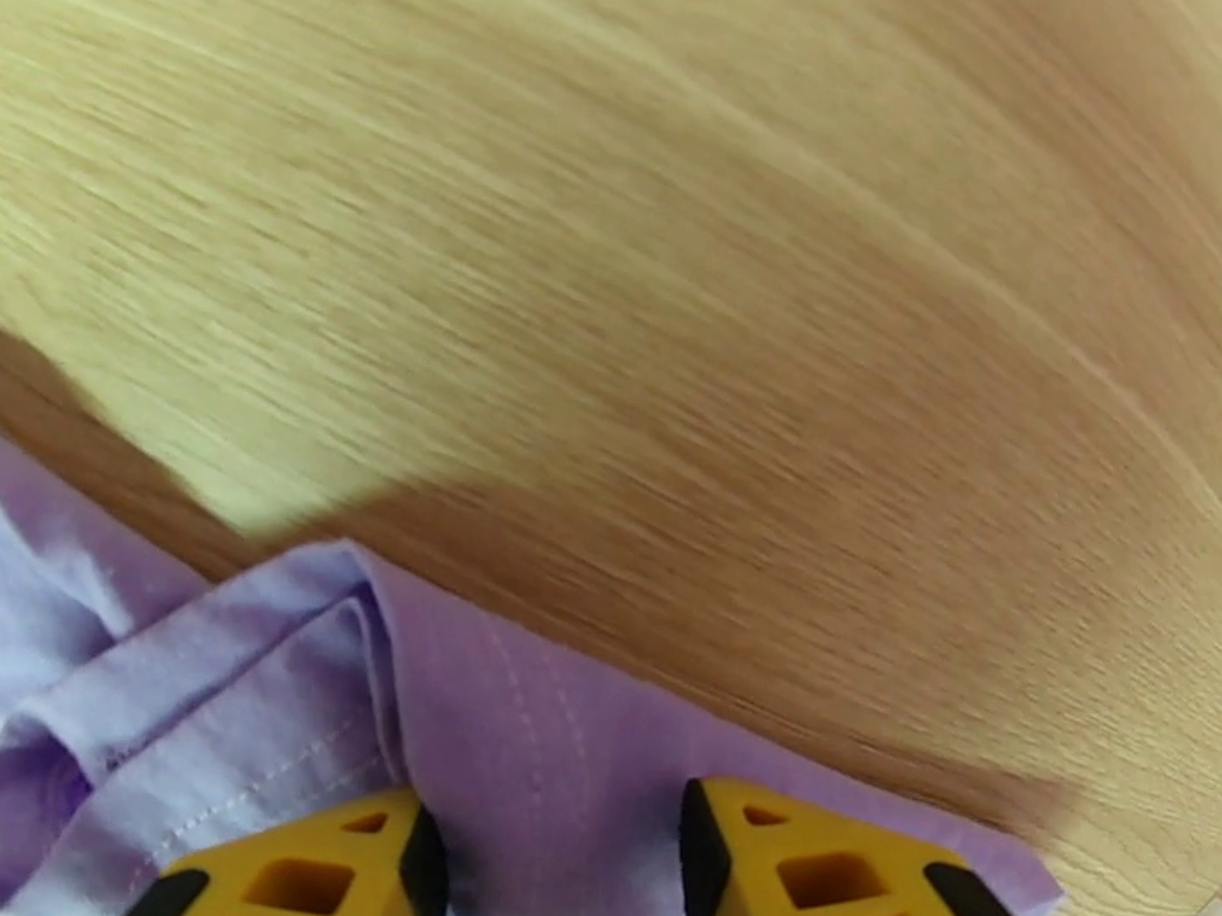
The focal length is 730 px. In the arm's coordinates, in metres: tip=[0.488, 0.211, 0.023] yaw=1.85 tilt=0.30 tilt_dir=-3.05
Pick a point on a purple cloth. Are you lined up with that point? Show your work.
Purple cloth: pixel (73, 716)
Where the gripper would land: (573, 814)
Error right in the picture ≈ -0.068 m
Error up in the picture ≈ 0.015 m
Picture right, in the arm's axes = (cos(yaw), sin(yaw)) = (cos(1.85), sin(1.85)) = (-0.276, 0.961)
Picture up, in the arm's axes = (-sin(yaw), cos(yaw)) = (-0.961, -0.276)
Move = error right * picture right + error up * picture up = -0.068 * (-0.276, 0.961) + 0.015 * (-0.961, -0.276) = (0.004, -0.069) m
Target = tip + move = (0.488, 0.211) + (0.004, -0.069) = (0.492, 0.142) m
Length of the move = sqrt(0.004^2 + (-0.069)^2) = 0.069 m
Lined up (within 0.02 m)? 0.069 >= 0.02, so no
